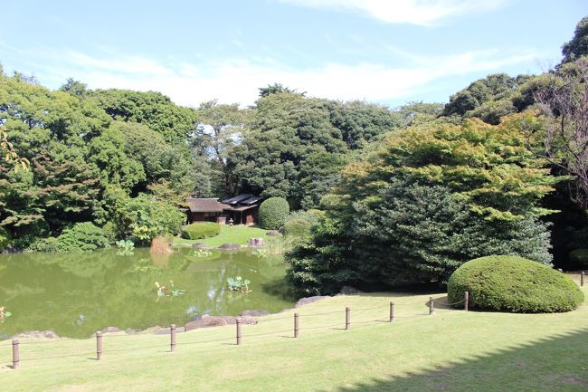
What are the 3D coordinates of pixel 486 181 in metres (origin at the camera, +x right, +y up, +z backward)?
(6.14, 0.46, -13.97)

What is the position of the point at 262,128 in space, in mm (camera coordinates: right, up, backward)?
(-3177, 6907, -44531)

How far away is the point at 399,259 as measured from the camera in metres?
14.7

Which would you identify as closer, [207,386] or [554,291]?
[207,386]

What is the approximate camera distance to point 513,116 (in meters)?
14.9

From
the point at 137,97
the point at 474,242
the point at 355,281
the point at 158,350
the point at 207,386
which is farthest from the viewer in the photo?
the point at 137,97

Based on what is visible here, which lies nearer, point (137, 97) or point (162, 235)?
point (162, 235)

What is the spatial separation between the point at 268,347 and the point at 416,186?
8.07m

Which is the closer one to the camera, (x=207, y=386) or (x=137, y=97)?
(x=207, y=386)

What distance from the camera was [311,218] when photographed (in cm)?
2855

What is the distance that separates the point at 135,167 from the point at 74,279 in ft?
45.7

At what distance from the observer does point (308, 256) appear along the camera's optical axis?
17.0 metres

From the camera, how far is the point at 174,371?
6863 mm

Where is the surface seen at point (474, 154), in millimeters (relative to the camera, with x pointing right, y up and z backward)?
(5695, 1313, -13805)

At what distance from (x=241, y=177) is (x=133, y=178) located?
12091 millimetres

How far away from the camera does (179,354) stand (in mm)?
8141

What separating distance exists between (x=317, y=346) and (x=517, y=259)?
6.19m

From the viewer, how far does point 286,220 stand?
35.9 m

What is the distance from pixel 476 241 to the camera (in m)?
13.3

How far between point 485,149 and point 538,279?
5.24 meters

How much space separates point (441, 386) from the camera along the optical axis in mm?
5809

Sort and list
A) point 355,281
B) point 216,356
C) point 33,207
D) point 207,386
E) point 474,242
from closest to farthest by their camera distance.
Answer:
point 207,386
point 216,356
point 474,242
point 355,281
point 33,207

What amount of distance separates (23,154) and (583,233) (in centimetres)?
3018
